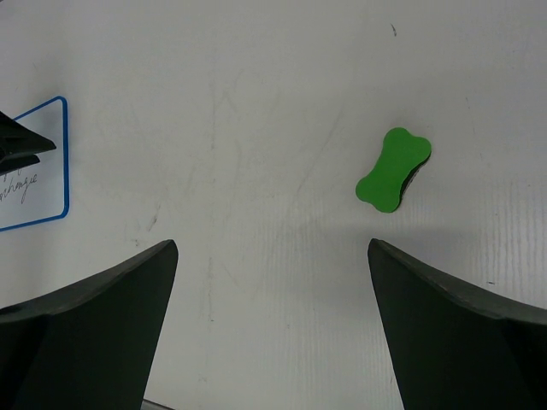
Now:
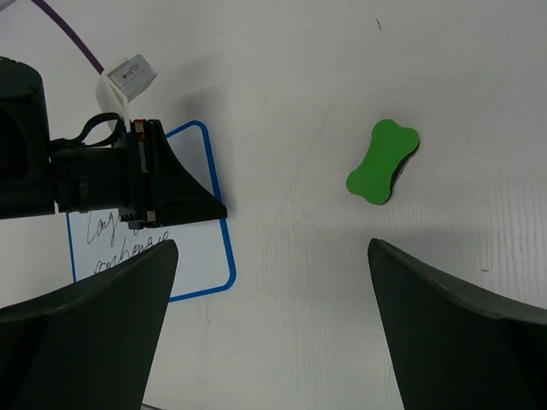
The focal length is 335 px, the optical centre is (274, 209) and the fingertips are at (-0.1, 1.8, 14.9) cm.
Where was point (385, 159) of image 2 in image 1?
[396, 168]
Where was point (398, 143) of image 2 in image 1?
[410, 153]
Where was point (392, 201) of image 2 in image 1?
[401, 208]
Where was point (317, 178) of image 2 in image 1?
[326, 182]
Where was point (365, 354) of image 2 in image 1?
[367, 357]
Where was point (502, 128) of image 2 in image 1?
[514, 141]
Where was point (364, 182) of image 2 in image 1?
[374, 189]
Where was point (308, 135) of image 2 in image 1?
[318, 139]
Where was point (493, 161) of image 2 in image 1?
[504, 173]
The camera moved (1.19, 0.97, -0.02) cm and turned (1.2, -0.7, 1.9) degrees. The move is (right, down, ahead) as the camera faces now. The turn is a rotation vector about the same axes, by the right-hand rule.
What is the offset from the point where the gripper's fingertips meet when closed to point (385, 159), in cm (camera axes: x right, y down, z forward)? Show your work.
Match in image 1: (396, 168)
Lens distortion: small
Without the rotation = (396, 168) rotated by (-1.2, 0.7, -1.9) degrees = (399, 171)
Shift in x = 399 - 385 = 14 px
Pixels from centre = 399 - 274 = 125 px
Depth = (focal length * move right - pixels from centre * move ahead) / shift = (335 * 1.19 - 125 * (-0.02)) / 14 = (398.65 - (-2.5)) / 14 = 401.15 / 14 = 28.7 cm
Right of the camera = (x - centre x) * depth / focal length = (385 - 274) * 28.7 / 335 = 9.5 cm
Down from the camera = (y - centre y) * depth / focal length = (159 - 209) * 28.7 / 335 = -4.3 cm
Offset = (right, down, depth) - fingertips = (9.5, -4.3, 28.7) - (-0.1, 1.8, 14.9) = (9.6, -6.1, 13.8) cm
Between the fingers? no
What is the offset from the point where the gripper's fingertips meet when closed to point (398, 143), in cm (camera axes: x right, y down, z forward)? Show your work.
Match in image 1: (410, 153)
Lens distortion: small
Without the rotation = (410, 153) rotated by (-1.2, 0.7, -1.9) degrees = (412, 155)
Shift in x = 412 - 398 = 14 px
Pixels from centre = 412 - 274 = 138 px
Depth = (focal length * move right - pixels from centre * move ahead) / shift = (335 * 1.19 - 138 * (-0.02)) / 14 = (398.65 - (-2.76)) / 14 = 401.41 / 14 = 28.7 cm
Right of the camera = (x - centre x) * depth / focal length = (398 - 274) * 28.7 / 335 = 10.6 cm
Down from the camera = (y - centre y) * depth / focal length = (143 - 209) * 28.7 / 335 = -5.7 cm
Offset = (right, down, depth) - fingertips = (10.6, -5.7, 28.7) - (-0.1, 1.8, 14.9) = (10.7, -7.5, 13.8) cm
Between the fingers? no
